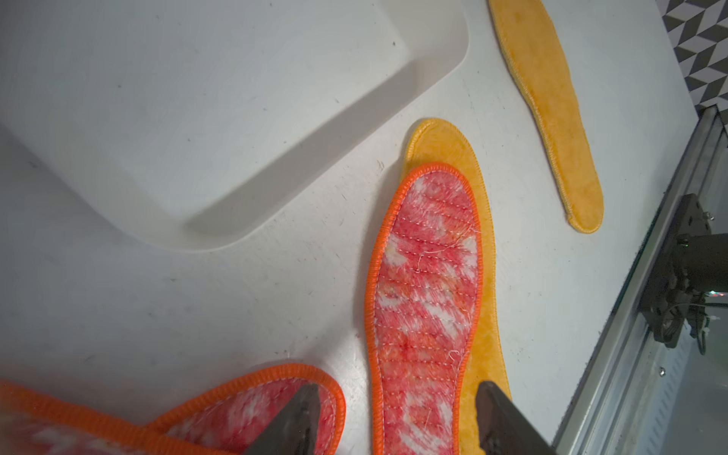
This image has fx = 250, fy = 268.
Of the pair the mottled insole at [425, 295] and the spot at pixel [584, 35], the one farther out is the spot at pixel [584, 35].
